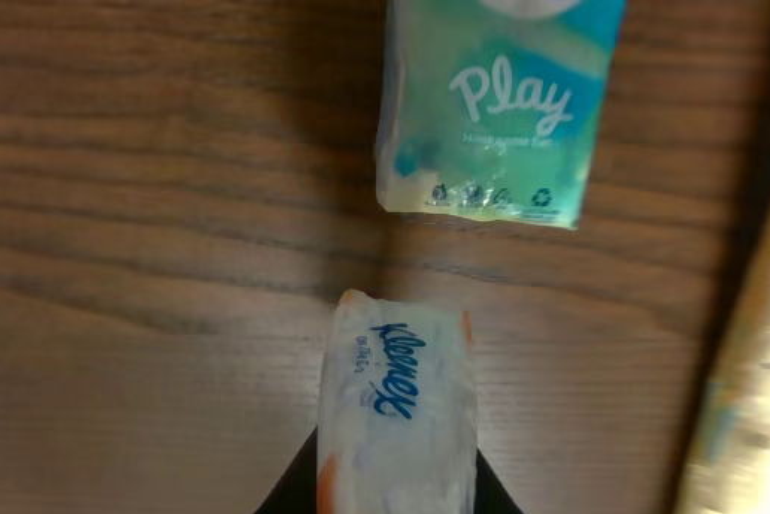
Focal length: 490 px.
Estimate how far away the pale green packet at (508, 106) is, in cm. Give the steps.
Real size ≈ 5.0 cm
Edges: (384, 95), (598, 114)
Apparent size = √((598 - 384)² + (114 - 95)²) = 215 px
Distance from the camera = focal length · real size / apparent size = 490 · 5.0 / 215 = 11.4 cm
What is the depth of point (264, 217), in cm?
15.0
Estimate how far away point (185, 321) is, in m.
0.162
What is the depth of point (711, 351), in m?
0.163
